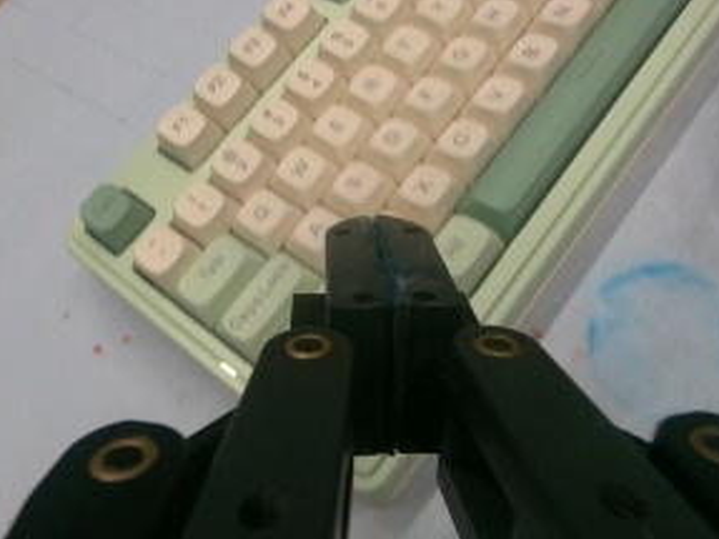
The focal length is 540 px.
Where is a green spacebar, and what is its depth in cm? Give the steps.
Location: (529, 164)
Endpoints: (552, 88), (596, 121)
Span in the image = sqrt((596 - 552)^2 + (121 - 88)^2) = 55 px
Actual span: about 1.7 cm
Distance = focal length * actual span / span in the image = 540 * 1.7 / 55 = 16.7 cm
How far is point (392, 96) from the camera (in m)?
0.177
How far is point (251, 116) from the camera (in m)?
0.189
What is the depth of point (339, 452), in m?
0.059
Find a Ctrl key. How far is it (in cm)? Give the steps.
Location: (116, 214)
Endpoints: (96, 237), (130, 194)
Span in the image = sqrt((130 - 96)^2 + (237 - 194)^2) = 55 px
Actual span: about 1.8 cm
Distance = focal length * actual span / span in the image = 540 * 1.8 / 55 = 17.7 cm
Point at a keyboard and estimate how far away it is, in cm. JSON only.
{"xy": [452, 114], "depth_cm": 17.1}
